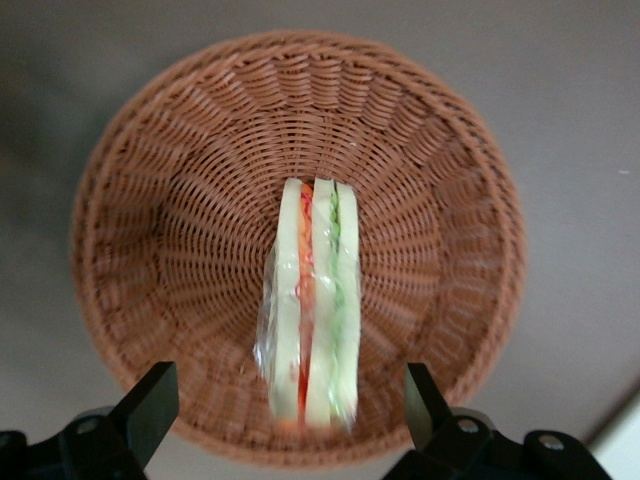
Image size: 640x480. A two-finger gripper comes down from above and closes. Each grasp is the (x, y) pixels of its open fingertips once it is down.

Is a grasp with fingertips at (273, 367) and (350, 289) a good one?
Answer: No

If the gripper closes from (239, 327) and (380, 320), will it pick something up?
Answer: Yes

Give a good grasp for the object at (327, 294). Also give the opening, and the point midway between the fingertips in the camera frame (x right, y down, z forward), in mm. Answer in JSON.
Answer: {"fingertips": [[254, 273], [377, 304]], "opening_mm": 79, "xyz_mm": [-4, 28, 243]}

